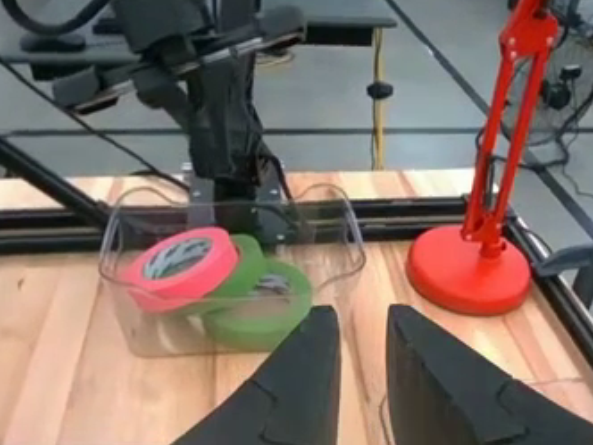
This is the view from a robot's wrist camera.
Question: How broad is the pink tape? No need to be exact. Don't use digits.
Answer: one hundred fifteen millimetres

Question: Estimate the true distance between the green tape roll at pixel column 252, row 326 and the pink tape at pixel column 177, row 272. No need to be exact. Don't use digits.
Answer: ninety-four millimetres

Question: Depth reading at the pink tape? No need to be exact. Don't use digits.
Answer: five hundred eighty-nine millimetres

